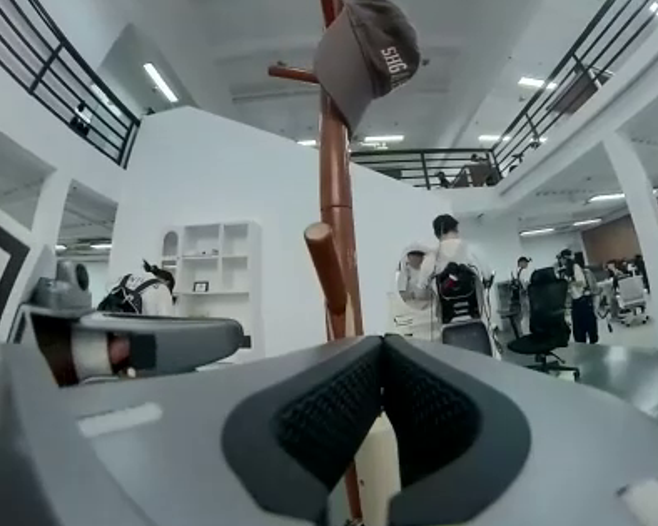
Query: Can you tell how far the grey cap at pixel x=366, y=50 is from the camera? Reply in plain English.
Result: Its depth is about 0.24 m.
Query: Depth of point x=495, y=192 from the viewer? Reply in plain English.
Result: The camera is 3.66 m from point x=495, y=192.
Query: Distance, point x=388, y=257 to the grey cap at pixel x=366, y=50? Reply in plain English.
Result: My estimate is 2.21 m.
